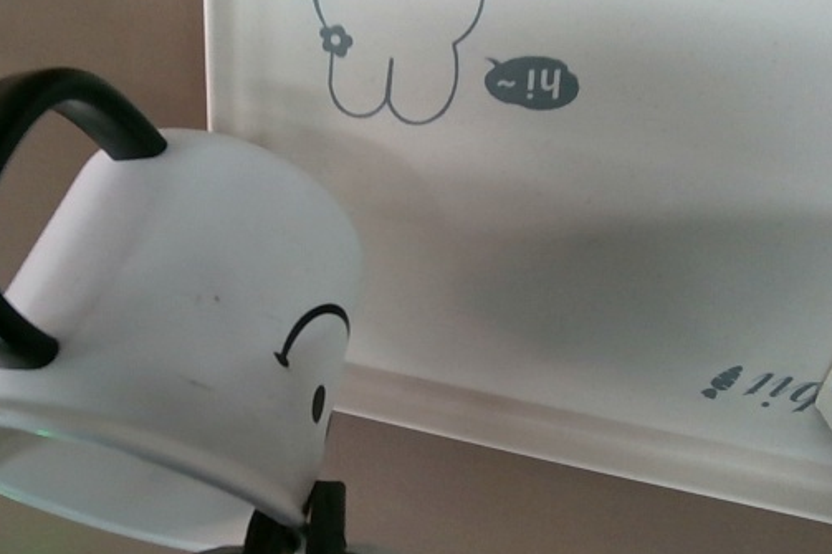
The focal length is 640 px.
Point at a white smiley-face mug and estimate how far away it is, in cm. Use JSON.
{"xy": [138, 394], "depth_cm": 12.5}
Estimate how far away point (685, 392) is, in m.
0.24
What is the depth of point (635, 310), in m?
0.23
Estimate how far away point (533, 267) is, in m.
0.23
